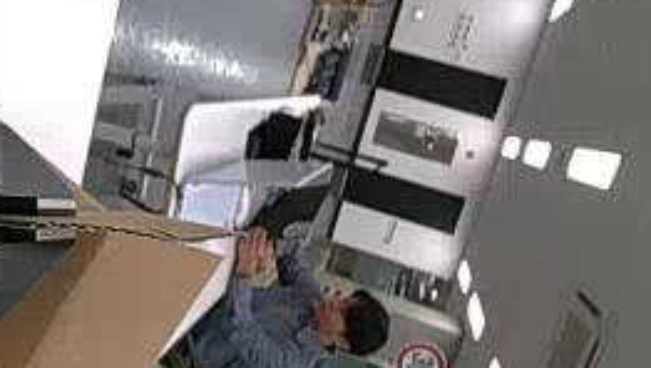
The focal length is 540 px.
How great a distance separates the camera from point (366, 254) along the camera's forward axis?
10.610 m

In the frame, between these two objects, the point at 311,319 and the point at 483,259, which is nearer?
the point at 311,319

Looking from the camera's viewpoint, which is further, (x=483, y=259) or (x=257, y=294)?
(x=483, y=259)

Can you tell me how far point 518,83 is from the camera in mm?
9691

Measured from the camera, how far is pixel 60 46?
464 millimetres

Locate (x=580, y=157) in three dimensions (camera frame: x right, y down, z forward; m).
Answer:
(2.494, -0.246, 5.463)

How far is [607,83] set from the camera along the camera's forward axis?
5.484m

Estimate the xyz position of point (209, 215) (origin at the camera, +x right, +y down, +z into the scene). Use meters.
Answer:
(-0.272, 0.074, 1.247)

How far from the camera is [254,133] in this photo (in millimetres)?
1458

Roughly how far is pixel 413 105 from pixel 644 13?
16.891ft

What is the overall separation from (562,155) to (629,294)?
2798 millimetres

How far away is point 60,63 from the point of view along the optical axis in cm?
46.9

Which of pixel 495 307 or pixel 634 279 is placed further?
pixel 495 307

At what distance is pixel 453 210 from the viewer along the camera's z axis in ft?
33.328

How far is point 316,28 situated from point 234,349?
3454mm

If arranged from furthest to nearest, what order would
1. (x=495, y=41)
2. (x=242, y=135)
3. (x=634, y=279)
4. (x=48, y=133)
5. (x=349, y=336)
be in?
1. (x=495, y=41)
2. (x=634, y=279)
3. (x=349, y=336)
4. (x=242, y=135)
5. (x=48, y=133)

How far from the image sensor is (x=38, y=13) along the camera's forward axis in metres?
0.431

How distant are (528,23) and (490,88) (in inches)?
47.43

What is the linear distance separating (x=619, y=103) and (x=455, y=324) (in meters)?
4.617

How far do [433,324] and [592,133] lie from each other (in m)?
4.006

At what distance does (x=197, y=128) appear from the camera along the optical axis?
1.091m

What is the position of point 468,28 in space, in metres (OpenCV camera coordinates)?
(2.485, -2.711, 9.785)

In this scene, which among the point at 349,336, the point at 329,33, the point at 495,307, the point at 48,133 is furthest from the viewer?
the point at 495,307
